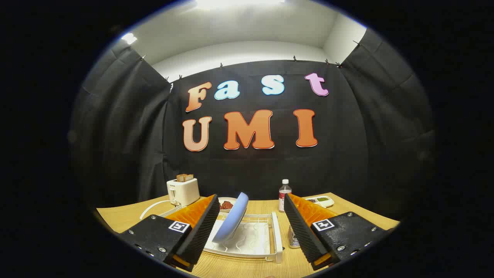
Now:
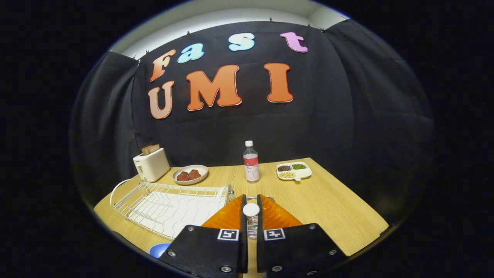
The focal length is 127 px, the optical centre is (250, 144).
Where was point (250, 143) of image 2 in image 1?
[286, 181]
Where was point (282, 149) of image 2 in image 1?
[307, 187]
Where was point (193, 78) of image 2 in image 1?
[230, 118]
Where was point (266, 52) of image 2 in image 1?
[294, 97]
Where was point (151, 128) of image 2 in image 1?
[181, 157]
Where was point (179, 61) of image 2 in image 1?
[216, 97]
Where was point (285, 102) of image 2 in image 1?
[310, 146]
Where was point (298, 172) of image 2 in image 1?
[323, 203]
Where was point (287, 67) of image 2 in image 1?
[312, 113]
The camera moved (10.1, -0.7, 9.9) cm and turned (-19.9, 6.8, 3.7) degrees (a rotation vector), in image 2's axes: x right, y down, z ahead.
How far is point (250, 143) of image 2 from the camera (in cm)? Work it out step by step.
Same point in image 1: (286, 181)
Lens distortion: too large to triangulate
Estimated depth ~ 47.6 cm
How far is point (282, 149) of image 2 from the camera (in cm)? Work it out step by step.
Same point in image 1: (307, 187)
Lens distortion: too large to triangulate
Estimated depth ~ 75.4 cm
